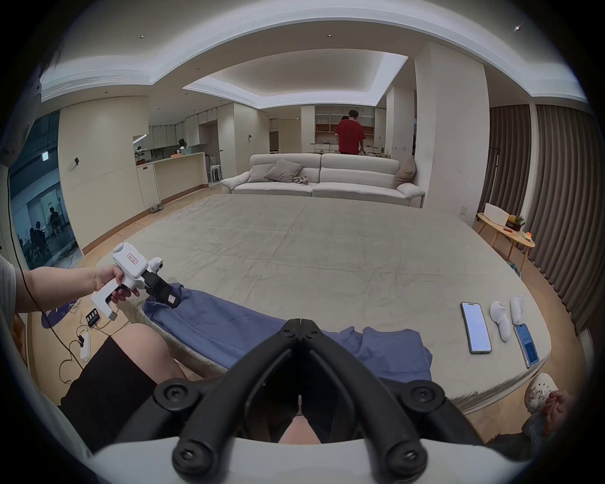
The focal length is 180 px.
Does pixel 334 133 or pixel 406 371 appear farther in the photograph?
pixel 334 133

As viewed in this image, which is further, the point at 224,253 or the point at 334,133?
the point at 334,133

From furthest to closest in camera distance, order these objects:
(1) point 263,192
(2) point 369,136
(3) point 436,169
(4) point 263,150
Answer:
(4) point 263,150, (2) point 369,136, (1) point 263,192, (3) point 436,169

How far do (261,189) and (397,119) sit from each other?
310.1 centimetres

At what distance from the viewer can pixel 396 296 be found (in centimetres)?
41.6

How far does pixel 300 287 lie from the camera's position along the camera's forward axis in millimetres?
457

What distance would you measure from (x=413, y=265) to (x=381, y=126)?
5.85 metres

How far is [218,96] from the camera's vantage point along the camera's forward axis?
9.926 ft

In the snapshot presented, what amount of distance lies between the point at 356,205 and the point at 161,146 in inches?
266.19

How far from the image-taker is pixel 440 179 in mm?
1508

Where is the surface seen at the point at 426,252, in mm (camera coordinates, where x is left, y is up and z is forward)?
(-477, -39, 585)

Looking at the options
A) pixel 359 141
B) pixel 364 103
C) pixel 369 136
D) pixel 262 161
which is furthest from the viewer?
pixel 369 136

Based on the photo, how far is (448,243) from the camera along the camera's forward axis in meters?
0.64

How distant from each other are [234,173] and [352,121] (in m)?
3.52

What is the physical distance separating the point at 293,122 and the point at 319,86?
2.72m

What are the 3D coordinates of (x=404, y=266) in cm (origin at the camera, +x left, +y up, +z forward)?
(-33.1, -7.9, 52.1)

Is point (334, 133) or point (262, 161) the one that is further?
point (334, 133)

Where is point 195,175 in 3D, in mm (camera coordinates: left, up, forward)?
(2725, 1688, 3812)

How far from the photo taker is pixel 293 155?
250.1 centimetres

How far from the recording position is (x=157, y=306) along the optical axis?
326 mm

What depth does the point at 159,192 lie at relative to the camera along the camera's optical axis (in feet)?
9.32

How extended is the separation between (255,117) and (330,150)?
2.77 metres

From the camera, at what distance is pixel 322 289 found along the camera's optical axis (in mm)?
450
